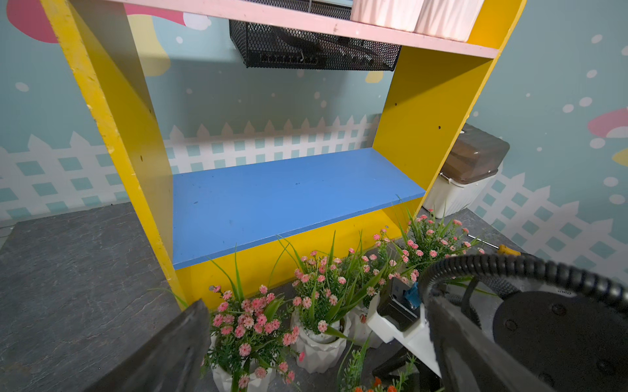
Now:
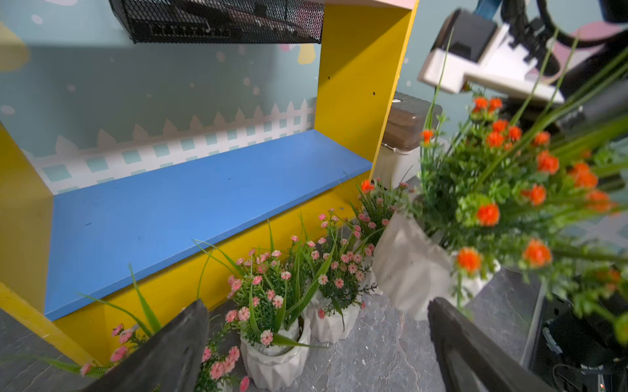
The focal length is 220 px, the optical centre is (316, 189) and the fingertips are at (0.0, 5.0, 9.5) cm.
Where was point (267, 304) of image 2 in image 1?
[324, 299]
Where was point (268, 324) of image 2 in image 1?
[322, 316]
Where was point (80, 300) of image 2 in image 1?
[193, 260]
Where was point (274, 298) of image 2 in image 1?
[330, 296]
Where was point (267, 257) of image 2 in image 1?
[328, 261]
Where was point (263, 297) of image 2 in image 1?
[322, 293]
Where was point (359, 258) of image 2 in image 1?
[405, 280]
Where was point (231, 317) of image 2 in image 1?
[297, 302]
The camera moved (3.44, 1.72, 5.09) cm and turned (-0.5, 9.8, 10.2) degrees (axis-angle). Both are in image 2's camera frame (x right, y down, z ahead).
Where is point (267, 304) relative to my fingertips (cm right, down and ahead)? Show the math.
Match in image 1: (324, 299)
Lens distortion: small
Without the rotation = (324, 299) rotated by (0.5, -9.8, -10.2) degrees = (306, 297)
Disparity in x = 306 − 267 = 39 px
Pixels from centre = 306 − 316 = -10 px
Depth = (focal length × move right − pixels from centre × move ahead) ÷ disparity = (220 × 3.44 − (-10) × 5.09) ÷ 39 = (756.8 − (-50.9)) ÷ 39 = 807.7 ÷ 39 = 20.7 cm
Right of the camera ≈ -4.7 cm
Down from the camera ≈ 10.1 cm
From the fingertips = (right, down, depth) − fingertips = (-4.7, 10.1, 20.7) − (0.0, 5.0, 9.5) = (-4.7, 5.1, 11.2) cm
Would closing now pinch that exact spot? no
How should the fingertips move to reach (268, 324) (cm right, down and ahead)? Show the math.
Match in image 1: (322, 316)
Lens distortion: small
Without the rotation = (322, 316) rotated by (0.5, -9.8, -10.2) degrees = (307, 314)
Disparity in x = 307 − 268 = 39 px
Pixels from centre = 307 − 316 = -9 px
Depth = (focal length × move right − pixels from centre × move ahead) ÷ disparity = (220 × 3.44 − (-9) × 5.09) ÷ 39 = (756.8 − (-45.81)) ÷ 39 = 802.61 ÷ 39 = 20.6 cm
Right of the camera ≈ -4.5 cm
Down from the camera ≈ 11.9 cm
From the fingertips = (right, down, depth) − fingertips = (-4.5, 11.9, 20.6) − (0.0, 5.0, 9.5) = (-4.5, 6.9, 11.1) cm
Would closing now pinch that exact spot? no
